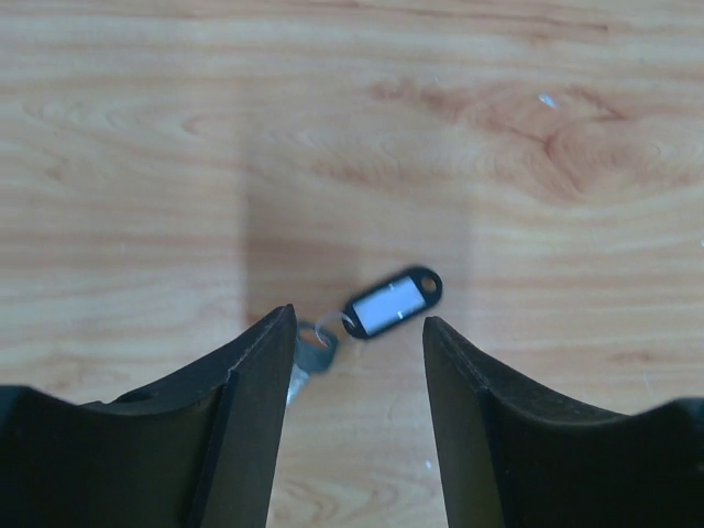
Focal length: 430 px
<question>Which has the larger depth value, the spot at (113, 196) or the spot at (644, 220)?
A. the spot at (644, 220)
B. the spot at (113, 196)</question>
<answer>A</answer>
<question>What's the depth to the spot at (212, 420)?
A. 30.4 centimeters
B. 7.0 centimeters
C. 14.6 centimeters</question>
<answer>B</answer>
<question>Let me know the depth of the spot at (461, 30).
A. 20.2 centimeters
B. 41.1 centimeters</question>
<answer>A</answer>
